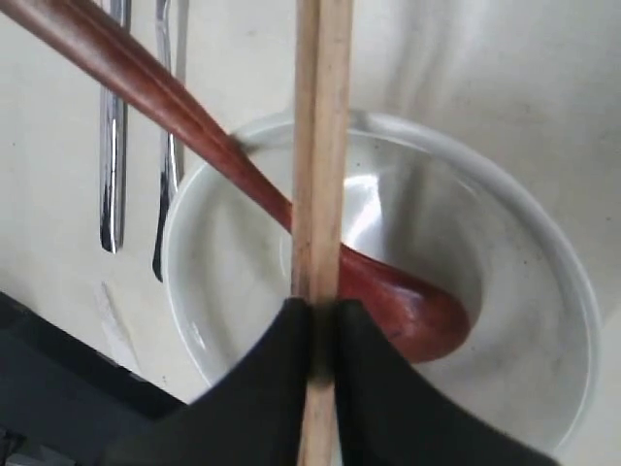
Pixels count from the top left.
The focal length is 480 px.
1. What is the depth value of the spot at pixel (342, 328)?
9.9 cm.
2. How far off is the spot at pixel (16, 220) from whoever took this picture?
27.6 cm.
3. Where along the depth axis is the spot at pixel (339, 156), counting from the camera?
10.5 cm.
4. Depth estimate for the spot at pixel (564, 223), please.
15.5 cm.
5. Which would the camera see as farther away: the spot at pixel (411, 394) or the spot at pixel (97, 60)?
The spot at pixel (97, 60).
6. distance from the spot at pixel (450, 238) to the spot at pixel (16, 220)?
24.2 cm.
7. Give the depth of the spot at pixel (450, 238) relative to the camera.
16.9 cm.
